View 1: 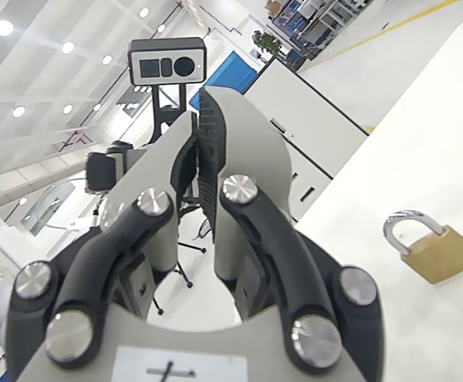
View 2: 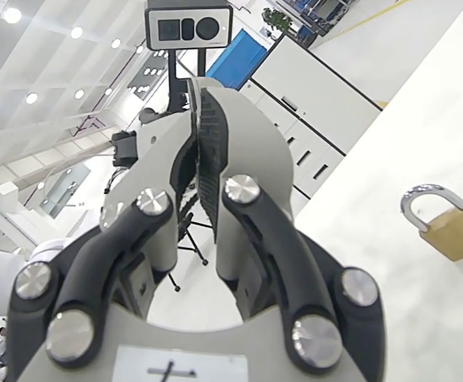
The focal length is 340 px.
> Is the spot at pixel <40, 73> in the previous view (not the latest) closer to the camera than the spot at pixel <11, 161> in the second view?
Yes.
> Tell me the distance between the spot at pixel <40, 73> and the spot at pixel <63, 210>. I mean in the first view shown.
2.72m.
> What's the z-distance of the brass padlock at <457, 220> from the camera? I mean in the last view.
0.25m.
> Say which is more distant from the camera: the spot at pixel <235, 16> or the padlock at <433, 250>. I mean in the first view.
The spot at pixel <235, 16>.
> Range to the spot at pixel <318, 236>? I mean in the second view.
0.48m.
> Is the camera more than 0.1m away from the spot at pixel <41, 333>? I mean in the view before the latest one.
No.
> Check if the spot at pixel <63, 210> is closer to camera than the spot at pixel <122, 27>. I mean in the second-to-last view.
No.
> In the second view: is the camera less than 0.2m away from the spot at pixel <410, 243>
No.
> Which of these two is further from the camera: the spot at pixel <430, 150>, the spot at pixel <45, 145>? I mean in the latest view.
The spot at pixel <45, 145>.
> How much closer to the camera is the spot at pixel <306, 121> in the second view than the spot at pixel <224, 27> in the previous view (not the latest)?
3.73m.
